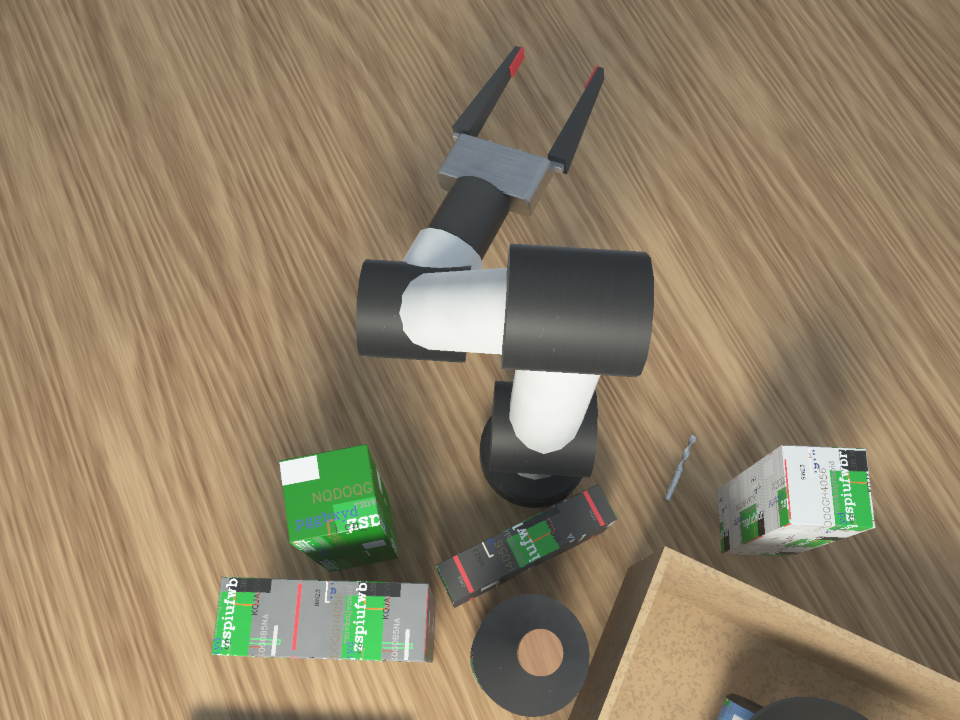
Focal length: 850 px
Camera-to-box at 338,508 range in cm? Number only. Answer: 68.4
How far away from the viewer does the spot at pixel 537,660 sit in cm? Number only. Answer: 56.5
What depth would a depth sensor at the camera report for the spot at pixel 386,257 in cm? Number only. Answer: 100.9
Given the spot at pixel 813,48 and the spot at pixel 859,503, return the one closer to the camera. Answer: spot at pixel 859,503
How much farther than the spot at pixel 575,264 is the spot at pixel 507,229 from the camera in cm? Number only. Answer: 45.3
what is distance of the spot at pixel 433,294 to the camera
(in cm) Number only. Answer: 69.7
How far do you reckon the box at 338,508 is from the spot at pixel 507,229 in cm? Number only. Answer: 46.4
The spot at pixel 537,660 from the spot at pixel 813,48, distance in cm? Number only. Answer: 92.8
